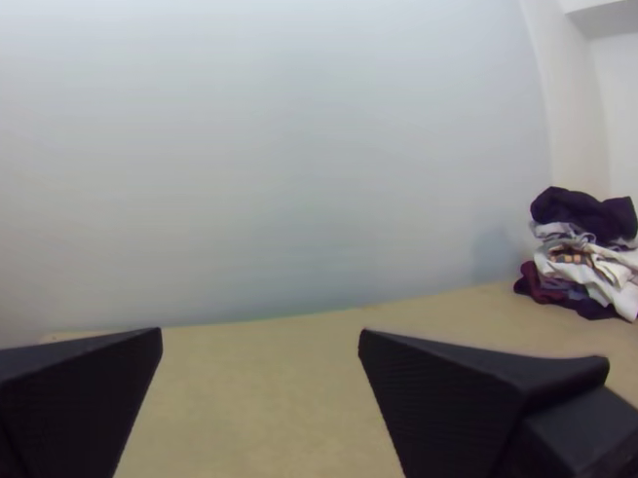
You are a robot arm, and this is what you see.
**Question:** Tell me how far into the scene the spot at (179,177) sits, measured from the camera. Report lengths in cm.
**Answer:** approx. 51.9 cm

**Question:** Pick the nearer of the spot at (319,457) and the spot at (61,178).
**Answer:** the spot at (319,457)

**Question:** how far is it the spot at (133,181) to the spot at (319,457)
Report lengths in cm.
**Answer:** approx. 48.4 cm

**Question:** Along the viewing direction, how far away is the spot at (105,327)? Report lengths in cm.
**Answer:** approx. 48.6 cm

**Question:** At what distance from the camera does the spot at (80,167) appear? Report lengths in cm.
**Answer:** approx. 44.3 cm

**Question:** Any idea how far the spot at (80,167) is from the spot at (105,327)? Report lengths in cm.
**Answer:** approx. 28.4 cm

